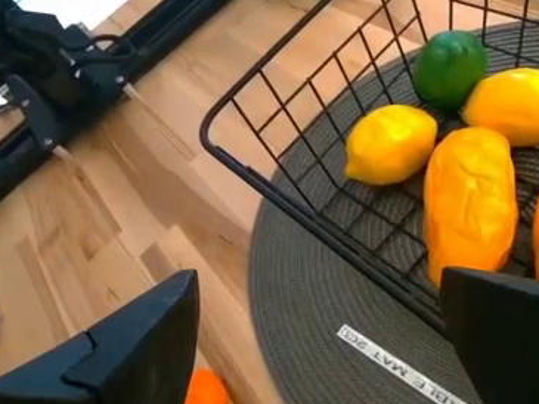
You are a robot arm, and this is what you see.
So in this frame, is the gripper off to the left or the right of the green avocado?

Left.

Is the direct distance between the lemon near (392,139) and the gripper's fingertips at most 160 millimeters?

Nope.

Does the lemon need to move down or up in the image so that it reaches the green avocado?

Up.

